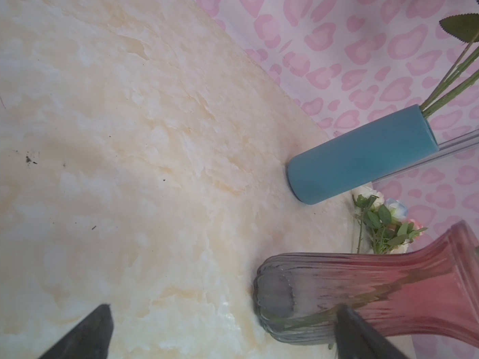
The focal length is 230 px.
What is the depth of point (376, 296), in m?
0.212
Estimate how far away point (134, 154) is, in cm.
25.7
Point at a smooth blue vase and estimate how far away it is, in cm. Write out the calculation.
Location: (393, 141)
Edges: (350, 131), (370, 181)
Span in the image = √((370 - 350)² + (181 - 131)²) = 54 px
Actual span ≈ 8.3 cm
Depth = focal length · actual span / span in the image = 230 · 8.3 / 54 = 35.4 cm
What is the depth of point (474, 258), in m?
0.158
